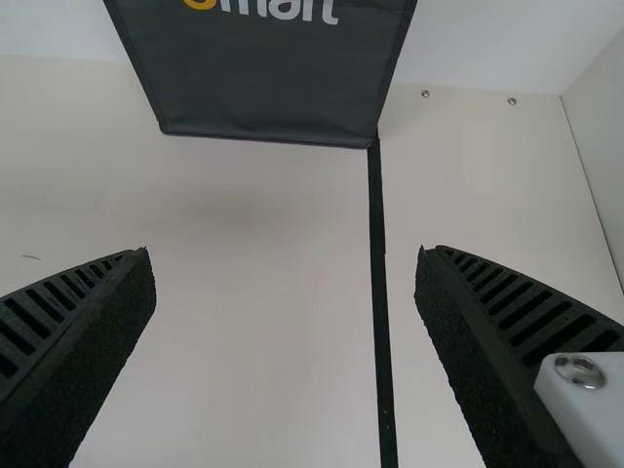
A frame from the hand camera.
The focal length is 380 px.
### The spot at pixel x=558, y=166: how much farther than the spot at pixel x=228, y=291?
~10.9 cm

### The spot at pixel x=456, y=243: how much farther than the spot at pixel x=55, y=332?
~40.5 cm

### Guess how far the spot at pixel x=97, y=249 is from the lens.
~44.9 cm

### What's the camera depth reading for the spot at pixel x=295, y=103?
~47.5 cm

### In this picture, how far from the camera is the spot at pixel x=519, y=237?
~49.1 cm

### Determine the distance from the spot at pixel x=295, y=103 to the spot at pixel x=228, y=291.
~24.2 cm

